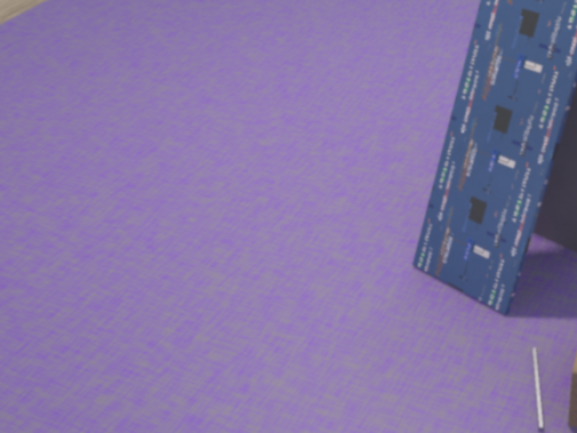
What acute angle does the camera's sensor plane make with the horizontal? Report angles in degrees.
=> 56
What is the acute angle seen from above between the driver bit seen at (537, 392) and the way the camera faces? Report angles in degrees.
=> 13
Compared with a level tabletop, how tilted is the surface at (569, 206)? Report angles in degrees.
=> 90
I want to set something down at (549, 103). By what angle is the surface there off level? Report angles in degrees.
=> 67
